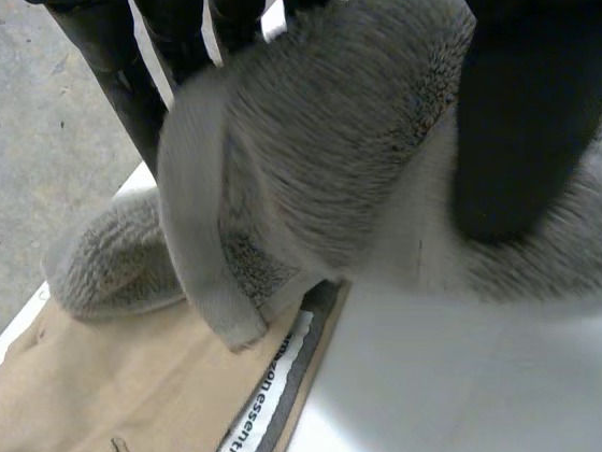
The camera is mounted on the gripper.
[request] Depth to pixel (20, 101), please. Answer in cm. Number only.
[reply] 49.1
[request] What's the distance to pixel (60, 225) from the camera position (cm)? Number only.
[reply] 53.6
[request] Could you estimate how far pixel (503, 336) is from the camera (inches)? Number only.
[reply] 4.8
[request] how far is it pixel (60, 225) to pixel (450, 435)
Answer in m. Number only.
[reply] 0.548
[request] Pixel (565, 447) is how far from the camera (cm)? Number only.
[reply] 10.0
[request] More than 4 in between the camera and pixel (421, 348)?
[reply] yes
